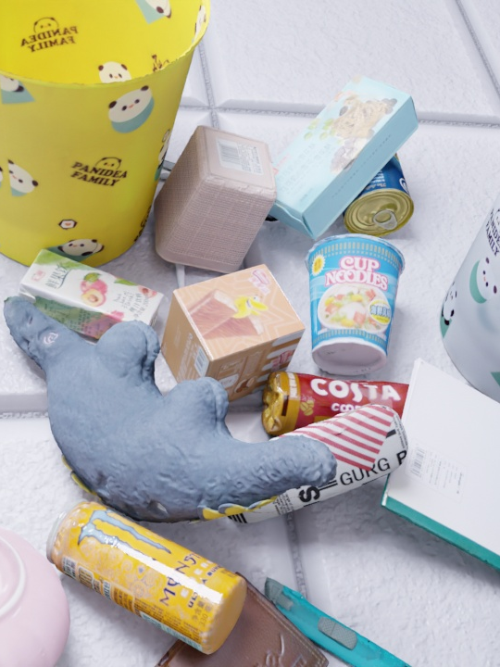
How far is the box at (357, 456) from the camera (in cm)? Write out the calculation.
Opposite edges: (233, 516), (407, 453)
True size parallel to the image plane ≈ 15.4 cm
Size in the image = √((407 - 233)² + (516 - 453)²) = 185 px
Focal length ≈ 850 px
Depth = focal length × true size / size in the image = 850 × 15.4 / 185 = 70.8 cm
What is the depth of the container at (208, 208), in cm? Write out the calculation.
Opposite edges: (244, 137), (176, 264)
True size parallel to the image plane ≈ 14.1 cm
Size in the image = √((244 - 176)² + (264 - 137)²) = 144 px
Depth = focal length × true size / size in the image = 850 × 14.1 / 144 = 83.2 cm
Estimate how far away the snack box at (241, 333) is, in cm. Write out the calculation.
Opposite edges: (167, 364), (290, 302)
True size parallel to the image plane ≈ 12.3 cm
Size in the image = √((290 - 167)² + (364 - 302)²) = 138 px
Depth = focal length × true size / size in the image = 850 × 12.3 / 138 = 75.8 cm
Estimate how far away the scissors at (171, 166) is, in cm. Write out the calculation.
Opposite edges: (161, 172), (275, 218)
True size parallel to the image plane ≈ 13.4 cm
Size in the image = √((275 - 161)² + (218 - 172)²) = 123 px
Depth = focal length × true size / size in the image = 850 × 13.4 / 123 = 92.6 cm
